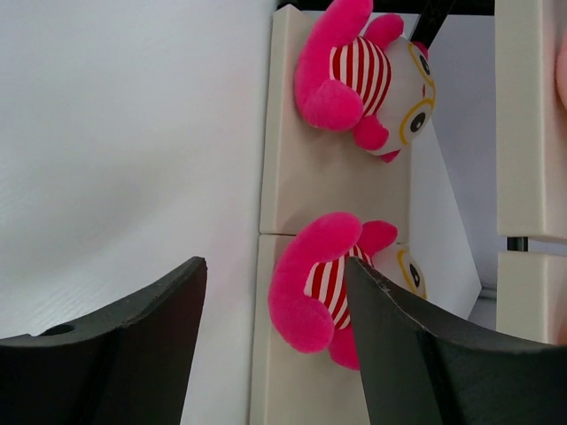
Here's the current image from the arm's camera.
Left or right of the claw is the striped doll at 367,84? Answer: Right
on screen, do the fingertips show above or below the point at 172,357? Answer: Above
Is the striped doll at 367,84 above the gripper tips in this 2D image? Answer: Yes
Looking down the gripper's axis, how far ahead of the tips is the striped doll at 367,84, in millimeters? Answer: 216 millimeters
